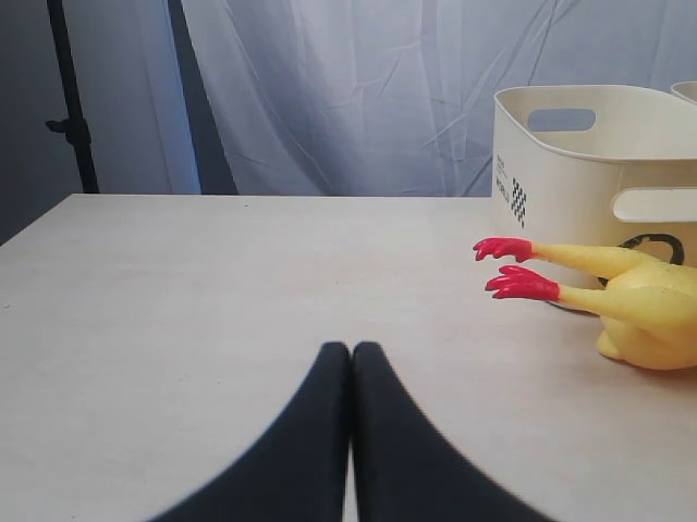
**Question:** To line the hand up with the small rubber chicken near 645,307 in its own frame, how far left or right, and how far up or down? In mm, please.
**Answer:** It's 192 mm right and 94 mm down.

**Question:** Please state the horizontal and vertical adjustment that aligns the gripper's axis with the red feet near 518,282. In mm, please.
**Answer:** You'd move 111 mm right and 80 mm down.

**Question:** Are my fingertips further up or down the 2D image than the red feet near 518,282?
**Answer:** The fingertips are further down in the 2D image.

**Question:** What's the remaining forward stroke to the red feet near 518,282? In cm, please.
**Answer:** 21.9 cm along the approach axis.

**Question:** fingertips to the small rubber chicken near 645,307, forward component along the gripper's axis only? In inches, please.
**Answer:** 8.4 in in the pointing direction.

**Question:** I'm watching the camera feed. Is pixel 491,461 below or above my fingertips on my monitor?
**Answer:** In the picture, pixel 491,461 is below the fingertips.

